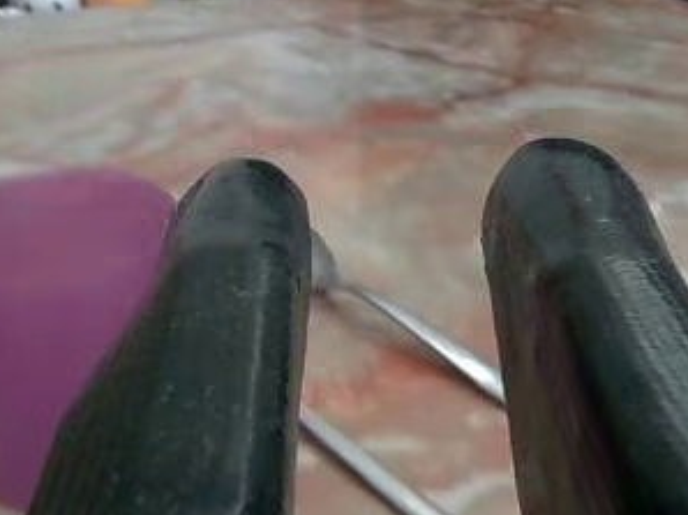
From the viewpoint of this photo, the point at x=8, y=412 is 0.26 metres away.
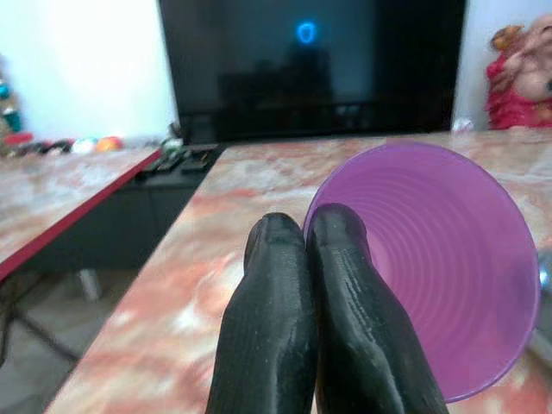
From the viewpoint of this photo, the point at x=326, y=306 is 0.07 metres away.
